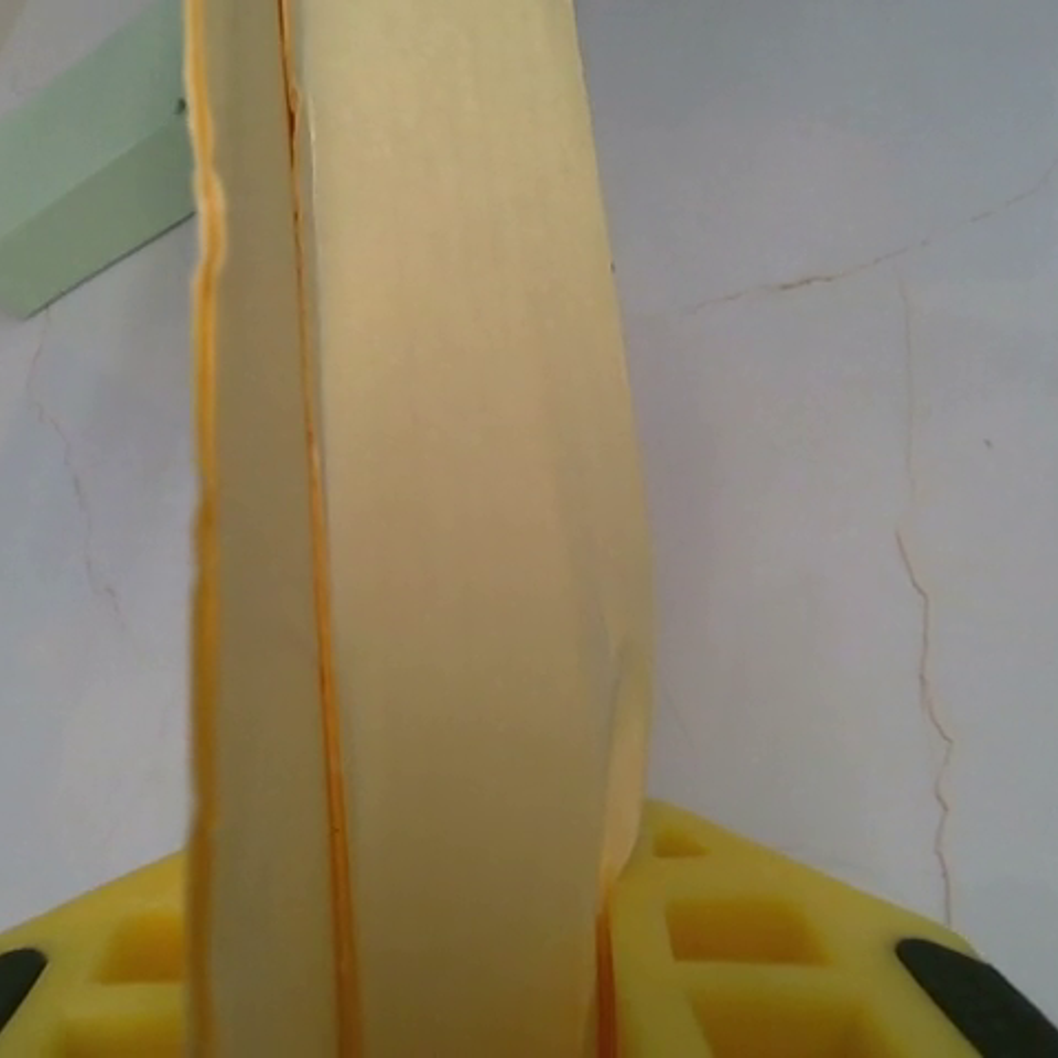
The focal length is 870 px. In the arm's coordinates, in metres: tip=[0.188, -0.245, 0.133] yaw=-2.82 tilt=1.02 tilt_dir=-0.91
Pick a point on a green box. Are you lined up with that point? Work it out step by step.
Green box: at (80, 181)
Where the gripper would land if lowered straight down: (734, 914)
Gap right in the picture ~ -0.226 m
Gap up in the picture ~ 0.301 m
Picture right, in the arm's axes = (cos(yaw), sin(yaw)) = (cos(-2.82), sin(-2.82)) = (-0.949, -0.316)
Picture up, in the arm's axes = (-sin(yaw), cos(yaw)) = (0.316, -0.949)
Move = gap right * picture right + gap up * picture up = -0.226 * (-0.949, -0.316) + 0.301 * (0.316, -0.949) = (0.310, -0.214) m
New position = tip + move = (0.188, -0.245) + (0.310, -0.214) = (0.498, -0.459) m
Distance to move = sqrt(0.310**2 + (-0.214)**2) = 0.377 m
Lined up (within 0.02 m)? 0.377 >= 0.02, so no
